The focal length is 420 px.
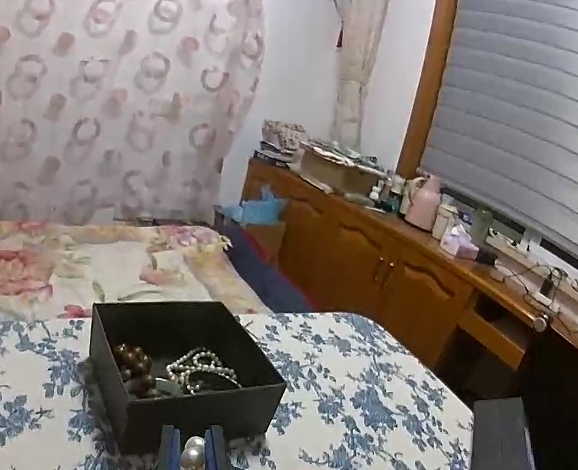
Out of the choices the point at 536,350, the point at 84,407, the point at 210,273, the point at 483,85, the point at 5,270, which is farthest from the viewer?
the point at 483,85

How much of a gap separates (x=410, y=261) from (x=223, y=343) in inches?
52.26

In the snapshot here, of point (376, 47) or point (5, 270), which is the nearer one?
point (5, 270)

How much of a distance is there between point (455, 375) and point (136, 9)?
2201 millimetres

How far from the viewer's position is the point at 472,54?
1881mm

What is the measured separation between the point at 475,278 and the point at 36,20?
6.967 feet

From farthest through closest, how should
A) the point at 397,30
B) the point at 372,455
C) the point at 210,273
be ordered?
the point at 397,30, the point at 210,273, the point at 372,455

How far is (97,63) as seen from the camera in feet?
5.874

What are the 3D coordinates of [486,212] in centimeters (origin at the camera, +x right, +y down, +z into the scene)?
(88.2, -14.4, 172.7)

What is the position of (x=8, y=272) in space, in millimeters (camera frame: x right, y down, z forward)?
(-742, 68, 940)

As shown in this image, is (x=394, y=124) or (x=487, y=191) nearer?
(x=487, y=191)

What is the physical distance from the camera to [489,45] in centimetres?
180.6

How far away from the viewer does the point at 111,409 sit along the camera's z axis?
268 mm

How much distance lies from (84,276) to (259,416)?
91.5 centimetres

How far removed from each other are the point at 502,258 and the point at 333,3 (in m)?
1.817

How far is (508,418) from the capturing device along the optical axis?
0.173m

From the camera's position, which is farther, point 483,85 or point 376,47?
point 376,47

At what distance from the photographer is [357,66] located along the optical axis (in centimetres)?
225.3

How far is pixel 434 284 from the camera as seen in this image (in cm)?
150.3

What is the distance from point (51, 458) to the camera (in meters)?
0.222

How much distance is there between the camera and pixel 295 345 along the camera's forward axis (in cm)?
48.2

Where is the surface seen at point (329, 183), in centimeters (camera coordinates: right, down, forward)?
(20.1, -25.0, 201.6)

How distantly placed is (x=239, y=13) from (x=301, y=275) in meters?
1.469
